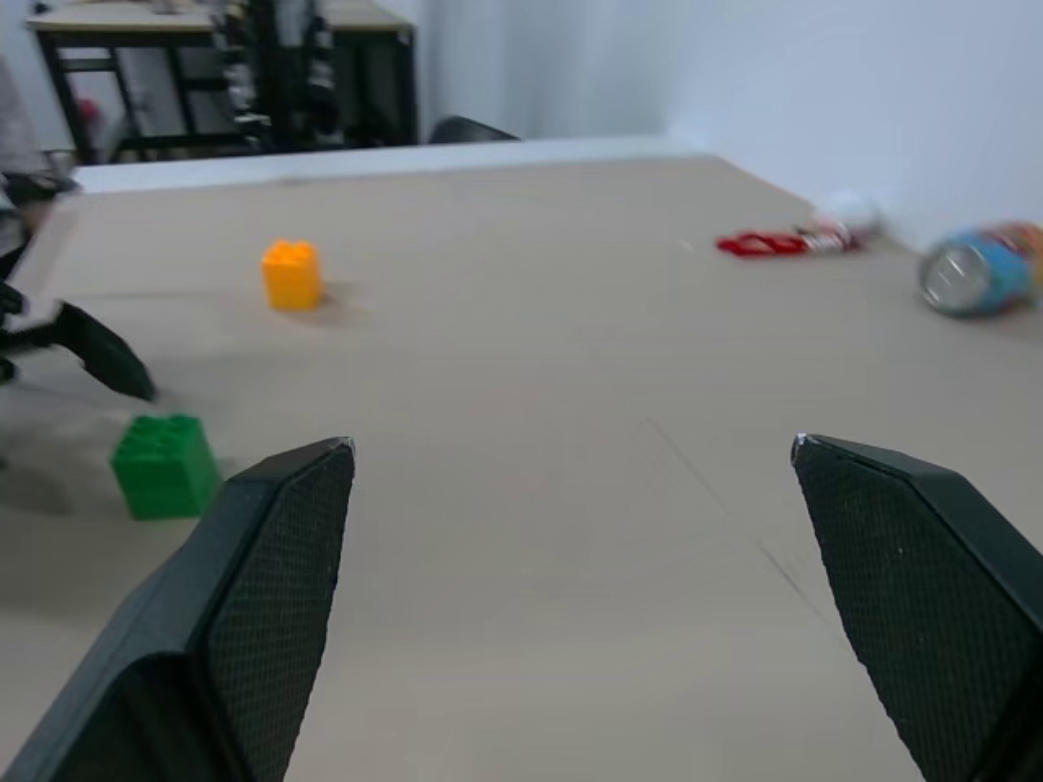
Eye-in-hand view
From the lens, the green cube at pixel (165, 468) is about 28 cm away.
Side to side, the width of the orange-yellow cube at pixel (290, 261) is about 4 cm.
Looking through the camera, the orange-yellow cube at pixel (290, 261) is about 44 cm away.
